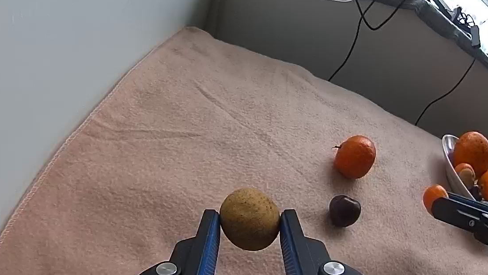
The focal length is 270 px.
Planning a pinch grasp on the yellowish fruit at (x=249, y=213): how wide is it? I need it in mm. around 25 millimetres
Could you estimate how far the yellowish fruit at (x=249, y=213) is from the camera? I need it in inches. around 4 inches
